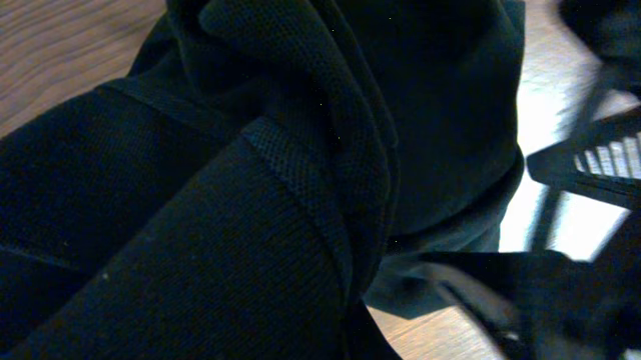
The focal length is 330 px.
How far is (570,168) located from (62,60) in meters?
0.27

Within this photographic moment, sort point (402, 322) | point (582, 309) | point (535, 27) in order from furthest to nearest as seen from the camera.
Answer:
point (402, 322), point (535, 27), point (582, 309)

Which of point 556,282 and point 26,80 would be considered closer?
point 556,282

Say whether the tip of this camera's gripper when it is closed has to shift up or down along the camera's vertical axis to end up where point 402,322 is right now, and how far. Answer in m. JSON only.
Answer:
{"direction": "down", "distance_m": 0.068}

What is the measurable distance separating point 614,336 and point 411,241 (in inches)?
3.10

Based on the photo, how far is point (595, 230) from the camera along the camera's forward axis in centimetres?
23.3

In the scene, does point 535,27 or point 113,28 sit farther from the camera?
point 535,27

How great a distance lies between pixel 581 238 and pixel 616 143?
0.12 metres

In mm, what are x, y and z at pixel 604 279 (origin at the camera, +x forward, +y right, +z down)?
(78, 68, 24)

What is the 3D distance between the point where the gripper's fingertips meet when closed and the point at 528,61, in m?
0.20

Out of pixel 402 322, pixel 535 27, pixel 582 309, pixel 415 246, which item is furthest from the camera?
pixel 402 322

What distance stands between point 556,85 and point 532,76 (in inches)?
0.72

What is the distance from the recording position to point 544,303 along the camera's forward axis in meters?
0.08

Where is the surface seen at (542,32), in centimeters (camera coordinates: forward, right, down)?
(19.4, 13.3, -9.0)

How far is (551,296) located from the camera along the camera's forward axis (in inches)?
3.24

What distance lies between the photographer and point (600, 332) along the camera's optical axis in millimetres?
77

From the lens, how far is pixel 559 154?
16.5 cm

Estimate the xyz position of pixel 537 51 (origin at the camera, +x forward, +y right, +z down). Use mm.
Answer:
(197, 132, -79)

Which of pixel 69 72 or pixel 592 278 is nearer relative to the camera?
pixel 592 278

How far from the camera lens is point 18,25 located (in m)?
0.16

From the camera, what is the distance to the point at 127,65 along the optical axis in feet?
0.56

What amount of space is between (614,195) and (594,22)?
0.350ft

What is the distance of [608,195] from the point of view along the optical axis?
0.15 meters

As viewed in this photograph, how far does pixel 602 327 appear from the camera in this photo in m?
0.08

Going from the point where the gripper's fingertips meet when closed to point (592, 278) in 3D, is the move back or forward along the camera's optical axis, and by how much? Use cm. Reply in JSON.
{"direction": "back", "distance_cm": 1.7}

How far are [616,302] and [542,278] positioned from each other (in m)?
0.01

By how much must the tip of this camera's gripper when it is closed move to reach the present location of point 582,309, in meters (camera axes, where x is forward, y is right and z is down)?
(-0.018, 0.064, -0.003)
